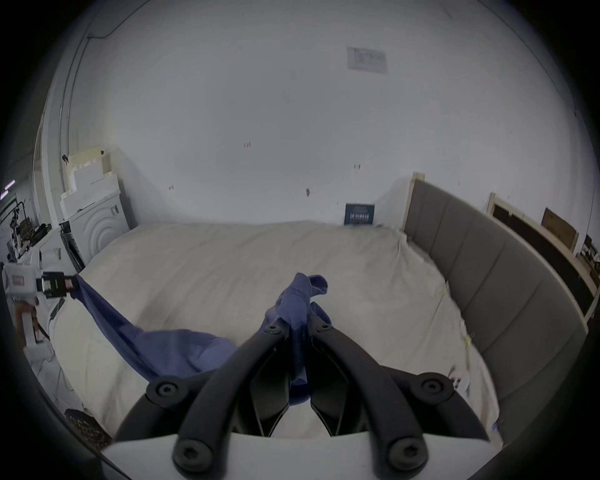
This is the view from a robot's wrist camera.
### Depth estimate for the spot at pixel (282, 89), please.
That's 71 cm.

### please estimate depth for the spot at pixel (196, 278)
Depth: 59 cm.

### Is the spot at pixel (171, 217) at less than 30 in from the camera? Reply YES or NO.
NO

